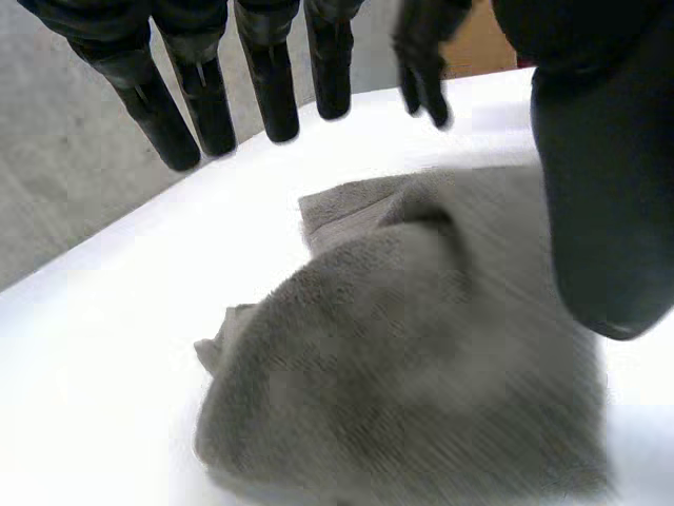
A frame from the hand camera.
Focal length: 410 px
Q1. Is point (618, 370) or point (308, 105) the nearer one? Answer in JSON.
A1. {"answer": "point (618, 370)"}

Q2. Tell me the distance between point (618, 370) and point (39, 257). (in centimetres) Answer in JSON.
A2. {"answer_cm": 78}

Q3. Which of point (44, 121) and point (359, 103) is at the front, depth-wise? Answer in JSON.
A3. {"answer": "point (44, 121)"}

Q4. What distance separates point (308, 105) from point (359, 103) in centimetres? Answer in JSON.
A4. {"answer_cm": 19}

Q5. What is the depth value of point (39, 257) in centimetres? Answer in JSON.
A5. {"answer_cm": 67}

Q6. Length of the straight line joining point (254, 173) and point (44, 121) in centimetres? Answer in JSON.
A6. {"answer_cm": 33}

